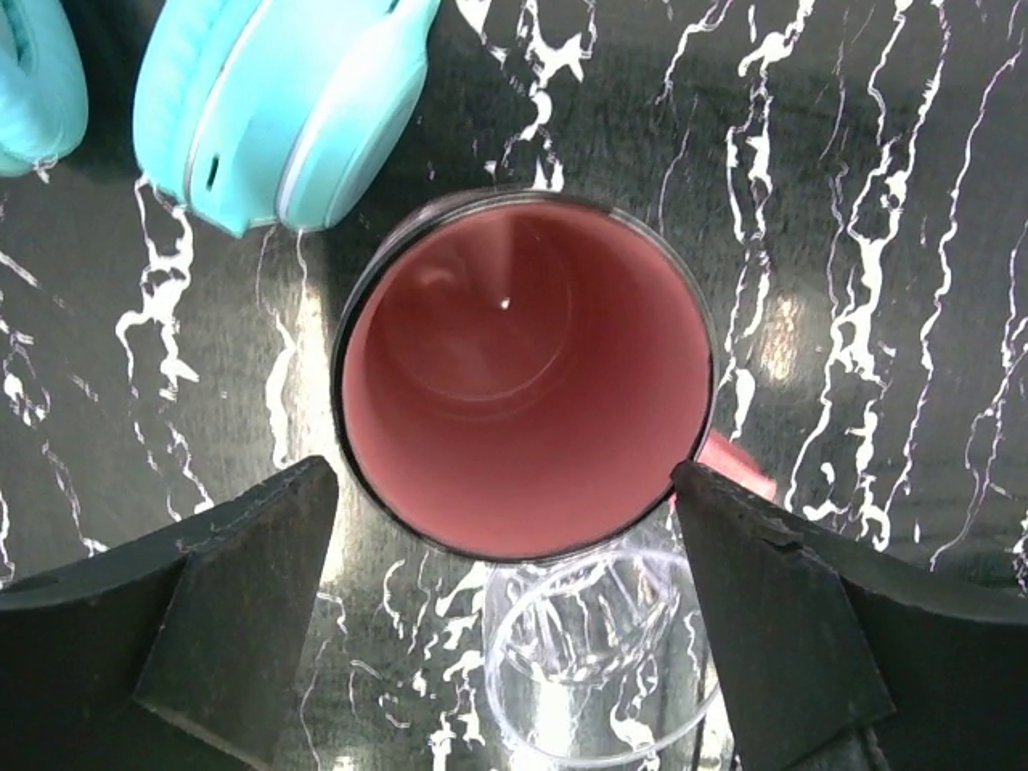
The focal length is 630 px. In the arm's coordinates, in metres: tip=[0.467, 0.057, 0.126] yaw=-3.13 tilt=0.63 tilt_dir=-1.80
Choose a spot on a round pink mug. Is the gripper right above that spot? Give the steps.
Round pink mug: pixel (522, 386)
Where the gripper would land: (465, 372)
Gap right in the image ≈ 0.023 m
Gap up in the image ≈ -0.006 m
Image right, in the arm's axes = (cos(yaw), sin(yaw)) = (cos(-3.13), sin(-3.13)) = (-1.000, -0.012)
Image up, in the arm's axes = (-sin(yaw), cos(yaw)) = (0.012, -1.000)
Move = gap right × image right + gap up × image up = 0.023 × (-1.000, -0.012) + (-0.006) × (0.012, -1.000) = (-0.023, 0.006) m
New position = tip + move = (0.467, 0.057) + (-0.023, 0.006) = (0.444, 0.063) m
Distance to move = √((-0.023)² + 0.006²) = 0.024 m
Lined up (within 0.02 m)? 0.024 ≥ 0.02, so no
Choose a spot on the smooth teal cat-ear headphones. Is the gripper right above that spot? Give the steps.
Smooth teal cat-ear headphones: pixel (273, 95)
Where the gripper would land: (465, 372)
Gap right in the image ≈ -0.053 m
Gap up in the image ≈ 0.087 m
Image right, in the arm's axes = (cos(yaw), sin(yaw)) = (cos(-3.13), sin(-3.13)) = (-1.000, -0.012)
Image up, in the arm's axes = (-sin(yaw), cos(yaw)) = (0.012, -1.000)
Move = gap right × image right + gap up × image up = -0.053 × (-1.000, -0.012) + 0.087 × (0.012, -1.000) = (0.054, -0.086) m
New position = tip + move = (0.467, 0.057) + (0.054, -0.086) = (0.521, -0.029) m
Distance to move = √(0.054² + (-0.086)²) = 0.102 m
Lined up (within 0.02 m)? 0.102 ≥ 0.02, so no
